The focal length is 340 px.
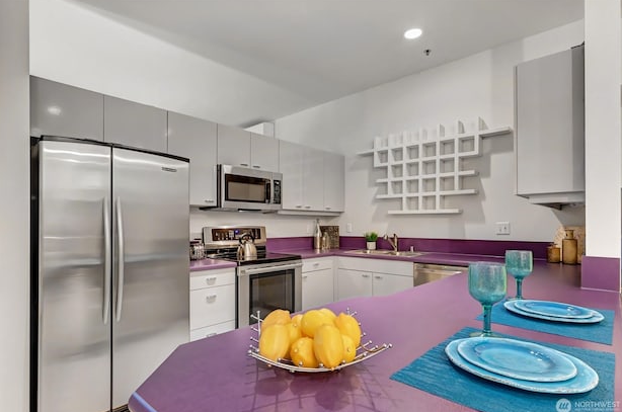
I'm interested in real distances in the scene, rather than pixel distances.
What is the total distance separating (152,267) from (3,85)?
125 cm

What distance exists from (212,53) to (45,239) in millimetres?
2151

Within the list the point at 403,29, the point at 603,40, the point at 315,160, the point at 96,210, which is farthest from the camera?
the point at 315,160

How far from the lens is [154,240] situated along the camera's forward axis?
7.40 feet

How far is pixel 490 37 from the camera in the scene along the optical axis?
303 cm

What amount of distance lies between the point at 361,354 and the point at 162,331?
78.8 inches

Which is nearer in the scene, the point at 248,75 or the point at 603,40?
the point at 603,40

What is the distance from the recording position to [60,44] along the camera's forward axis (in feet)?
9.17

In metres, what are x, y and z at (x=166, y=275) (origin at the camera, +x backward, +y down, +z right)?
(-2.32, 0.47, -0.98)

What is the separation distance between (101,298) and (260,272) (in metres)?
1.26

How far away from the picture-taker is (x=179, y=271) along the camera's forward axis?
240 centimetres

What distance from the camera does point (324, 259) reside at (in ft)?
12.1

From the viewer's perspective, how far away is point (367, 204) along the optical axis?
4.19 meters

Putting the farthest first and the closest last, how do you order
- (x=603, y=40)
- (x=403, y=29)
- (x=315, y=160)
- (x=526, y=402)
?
(x=315, y=160), (x=403, y=29), (x=603, y=40), (x=526, y=402)

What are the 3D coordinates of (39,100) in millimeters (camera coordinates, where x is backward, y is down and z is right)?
(-2128, -654, -1692)

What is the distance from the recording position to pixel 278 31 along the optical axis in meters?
2.86

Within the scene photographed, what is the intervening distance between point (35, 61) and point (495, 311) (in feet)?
12.7

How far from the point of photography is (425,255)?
3.33m

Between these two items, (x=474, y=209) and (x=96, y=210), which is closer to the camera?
(x=96, y=210)

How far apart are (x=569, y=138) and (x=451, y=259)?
1.38m

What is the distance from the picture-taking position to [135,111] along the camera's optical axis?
8.52ft

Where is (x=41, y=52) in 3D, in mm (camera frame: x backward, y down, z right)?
(-2877, -1292, -2267)

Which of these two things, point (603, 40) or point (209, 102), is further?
point (209, 102)
